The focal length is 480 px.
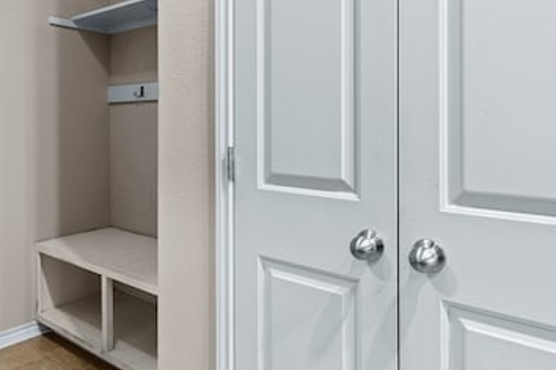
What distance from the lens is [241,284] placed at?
4.15 ft

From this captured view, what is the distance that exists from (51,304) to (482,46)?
2.52 m

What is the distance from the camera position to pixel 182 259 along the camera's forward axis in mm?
1400

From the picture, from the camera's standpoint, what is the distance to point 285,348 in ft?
3.97

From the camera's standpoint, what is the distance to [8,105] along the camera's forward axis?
2.30 metres

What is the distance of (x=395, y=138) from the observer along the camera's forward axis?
39.1 inches

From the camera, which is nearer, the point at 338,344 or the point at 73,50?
the point at 338,344

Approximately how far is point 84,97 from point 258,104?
1.88 m

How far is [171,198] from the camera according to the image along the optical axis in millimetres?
1393

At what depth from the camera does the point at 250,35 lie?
1.16 m

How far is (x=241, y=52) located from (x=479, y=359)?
0.83 metres

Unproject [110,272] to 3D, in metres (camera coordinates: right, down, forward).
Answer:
(-0.75, 0.38, 2.09)

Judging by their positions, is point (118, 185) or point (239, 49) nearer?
point (239, 49)

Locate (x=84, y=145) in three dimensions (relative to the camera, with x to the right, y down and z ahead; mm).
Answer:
(-1153, -237, 2703)

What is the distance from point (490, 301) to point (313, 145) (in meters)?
0.45

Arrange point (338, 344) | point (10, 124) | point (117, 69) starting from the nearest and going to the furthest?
point (338, 344), point (10, 124), point (117, 69)

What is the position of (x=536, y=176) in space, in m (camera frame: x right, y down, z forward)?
(0.43, -0.02, 0.87)

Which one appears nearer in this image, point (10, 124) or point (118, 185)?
point (10, 124)

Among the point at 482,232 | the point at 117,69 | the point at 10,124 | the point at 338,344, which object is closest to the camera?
the point at 482,232

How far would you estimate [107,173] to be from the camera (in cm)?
287

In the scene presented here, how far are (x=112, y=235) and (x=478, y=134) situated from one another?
7.45ft

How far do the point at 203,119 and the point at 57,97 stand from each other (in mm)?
1639

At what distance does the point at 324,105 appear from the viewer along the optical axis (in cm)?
107
